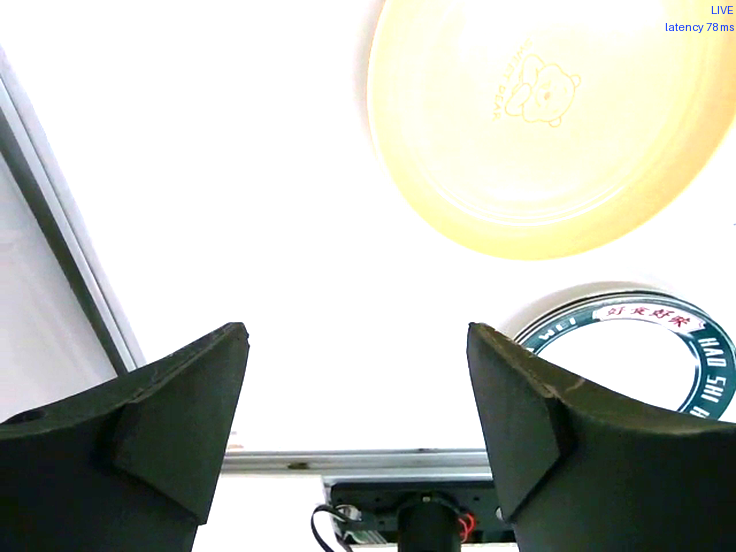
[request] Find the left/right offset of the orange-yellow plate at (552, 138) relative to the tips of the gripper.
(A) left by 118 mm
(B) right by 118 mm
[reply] B
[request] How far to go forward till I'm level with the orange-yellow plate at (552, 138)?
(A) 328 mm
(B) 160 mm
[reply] B
